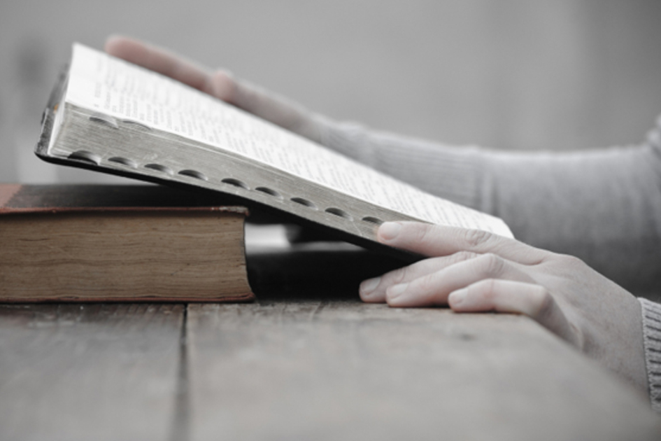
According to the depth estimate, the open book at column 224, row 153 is two hundred ninety-two millimetres from the camera.
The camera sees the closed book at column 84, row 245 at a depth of two hundred ninety-four millimetres.
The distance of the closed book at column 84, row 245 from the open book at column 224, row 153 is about seventy-four millimetres.
